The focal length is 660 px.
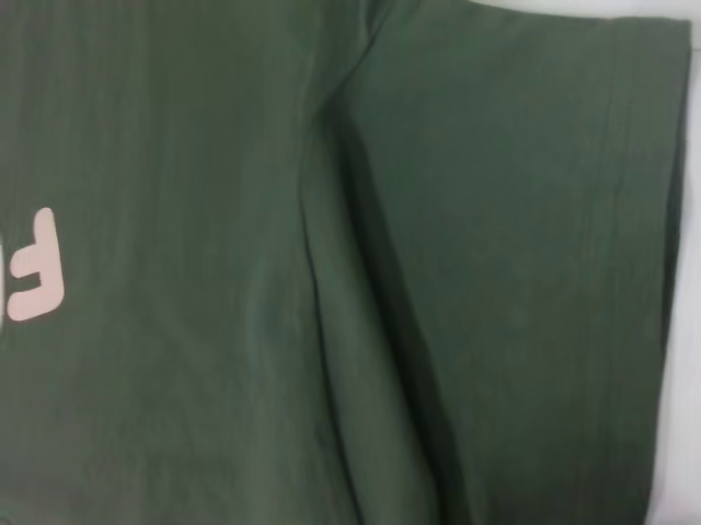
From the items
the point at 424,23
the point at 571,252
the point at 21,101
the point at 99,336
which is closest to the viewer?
the point at 571,252

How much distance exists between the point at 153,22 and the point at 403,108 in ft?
0.42

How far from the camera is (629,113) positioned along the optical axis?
195mm

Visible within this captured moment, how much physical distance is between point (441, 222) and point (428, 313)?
0.03m

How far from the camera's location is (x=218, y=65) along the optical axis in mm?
266

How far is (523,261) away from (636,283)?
0.106ft

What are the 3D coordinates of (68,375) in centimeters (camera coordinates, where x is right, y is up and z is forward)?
(-12.2, -4.7, 28.2)

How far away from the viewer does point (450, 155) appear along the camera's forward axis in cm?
21.8

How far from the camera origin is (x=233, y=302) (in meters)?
0.25

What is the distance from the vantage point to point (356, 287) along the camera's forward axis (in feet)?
0.73

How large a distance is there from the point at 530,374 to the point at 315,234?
0.09 meters

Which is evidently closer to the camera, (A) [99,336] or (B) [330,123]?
(B) [330,123]

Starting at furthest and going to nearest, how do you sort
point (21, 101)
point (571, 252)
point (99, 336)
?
1. point (21, 101)
2. point (99, 336)
3. point (571, 252)

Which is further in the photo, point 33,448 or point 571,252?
point 33,448

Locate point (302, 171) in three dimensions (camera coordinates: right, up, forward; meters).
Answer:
(-0.020, 0.034, 0.241)

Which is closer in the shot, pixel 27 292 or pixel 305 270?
pixel 305 270

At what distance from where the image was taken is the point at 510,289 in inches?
8.03

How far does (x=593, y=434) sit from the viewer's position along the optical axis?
0.19 m

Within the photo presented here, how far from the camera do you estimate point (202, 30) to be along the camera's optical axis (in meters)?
0.27

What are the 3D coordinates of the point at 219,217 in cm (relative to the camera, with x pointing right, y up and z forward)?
(-5.3, 1.9, 25.6)

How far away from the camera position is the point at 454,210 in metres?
0.21

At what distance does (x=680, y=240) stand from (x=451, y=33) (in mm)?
99

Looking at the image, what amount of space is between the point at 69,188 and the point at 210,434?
0.428 ft
